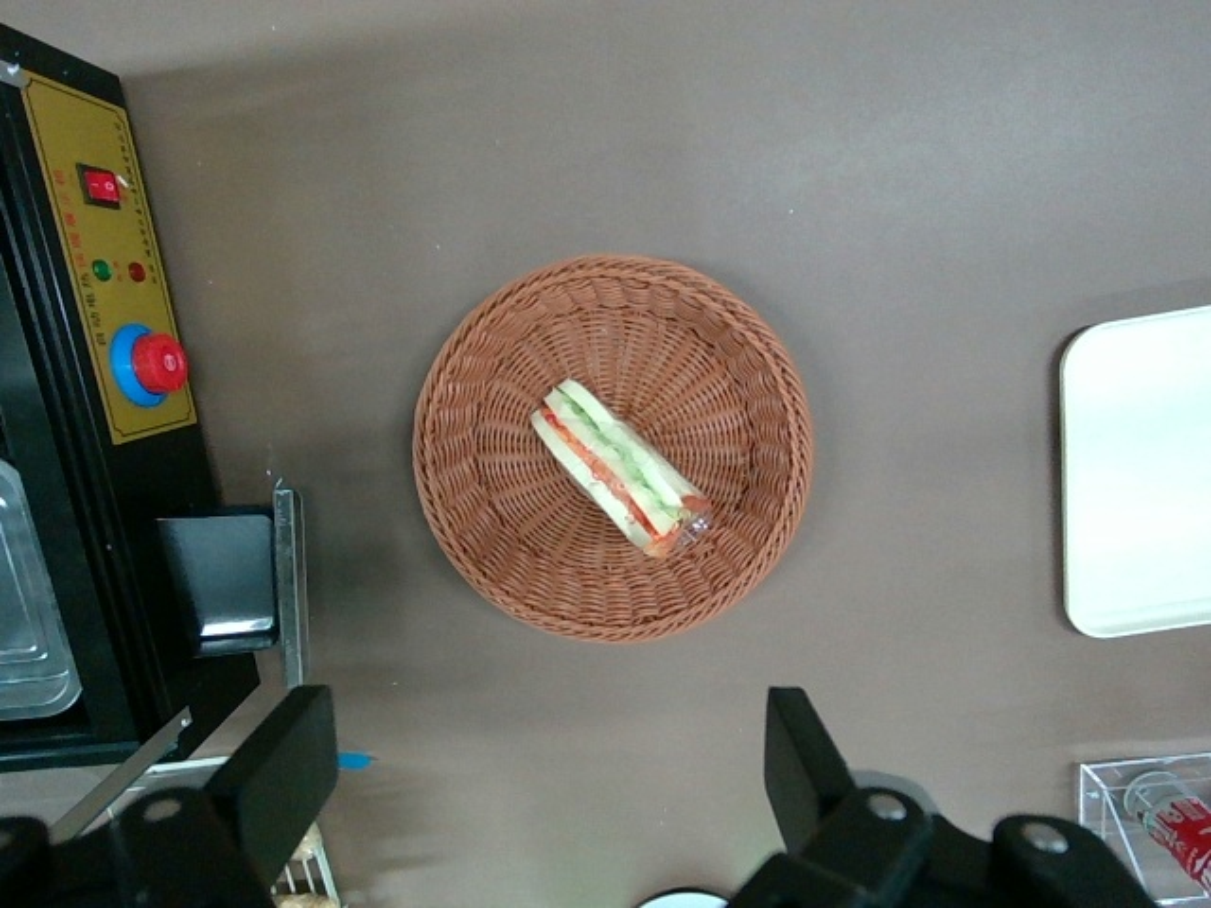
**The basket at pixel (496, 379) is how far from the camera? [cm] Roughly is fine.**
It's about 57 cm away.

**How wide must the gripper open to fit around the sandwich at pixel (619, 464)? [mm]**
52 mm or so.

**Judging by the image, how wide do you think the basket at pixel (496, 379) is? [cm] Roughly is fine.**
Looks like 29 cm.

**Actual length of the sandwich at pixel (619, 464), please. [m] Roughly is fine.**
It's 0.15 m long.

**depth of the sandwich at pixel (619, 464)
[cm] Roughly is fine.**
I'd estimate 50 cm.

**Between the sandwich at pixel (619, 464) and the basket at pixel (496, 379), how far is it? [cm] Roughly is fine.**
Roughly 13 cm.

